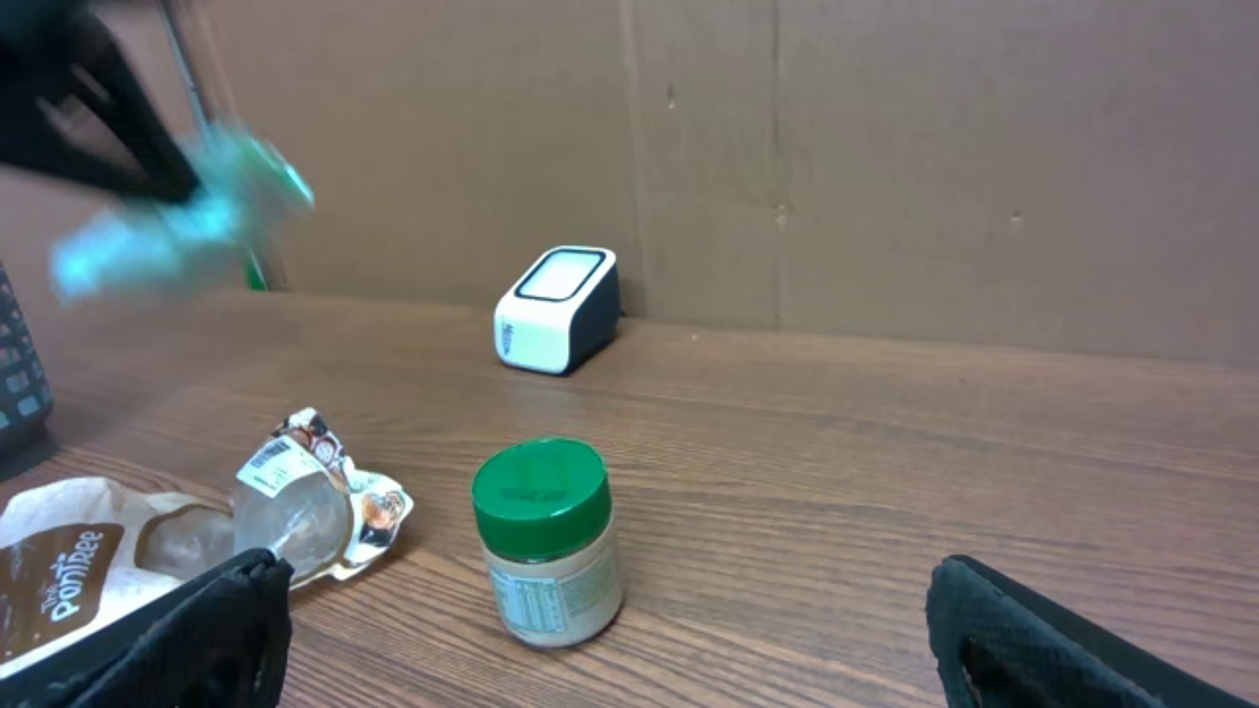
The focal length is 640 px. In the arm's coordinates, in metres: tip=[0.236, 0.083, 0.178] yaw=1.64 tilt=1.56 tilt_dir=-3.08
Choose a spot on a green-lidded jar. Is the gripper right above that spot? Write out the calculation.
Green-lidded jar: pixel (539, 484)
Going straight down, the gripper lands: below the picture
Gap right in the picture ≈ -0.051 m
Gap up in the picture ≈ 0.178 m
Picture right, in the arm's axes = (cos(yaw), sin(yaw)) = (cos(1.64), sin(1.64)) = (-0.069, 0.998)
Picture up, in the arm's axes = (-sin(yaw), cos(yaw)) = (-0.998, -0.069)
Move = gap right × picture right + gap up × picture up = -0.051 × (-0.069, 0.998) + 0.178 × (-0.998, -0.069) = (-0.174, -0.063) m
Target = tip + move = (0.236, 0.083) + (-0.174, -0.063) = (0.062, 0.020) m
Distance to move = √((-0.174)² + (-0.063)²) = 0.185 m
Lined up (within 0.02 m)? 0.185 ≥ 0.02, so no
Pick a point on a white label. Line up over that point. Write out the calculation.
White label: pixel (282, 463)
Going straight down, the gripper lands: below the picture
Gap right in the picture ≈ -0.235 m
Gap up in the picture ≈ 0.268 m
Picture right, in the arm's axes = (cos(yaw), sin(yaw)) = (cos(1.64), sin(1.64)) = (-0.069, 0.998)
Picture up, in the arm's axes = (-sin(yaw), cos(yaw)) = (-0.998, -0.069)
Move = gap right × picture right + gap up × picture up = -0.235 × (-0.069, 0.998) + 0.268 × (-0.998, -0.069) = (-0.251, -0.253) m
Target = tip + move = (0.236, 0.083) + (-0.251, -0.253) = (-0.015, -0.170) m
Distance to move = √((-0.251)² + (-0.253)²) = 0.356 m
Lined up already (within 0.02 m)? 0.356 ≥ 0.02, so no
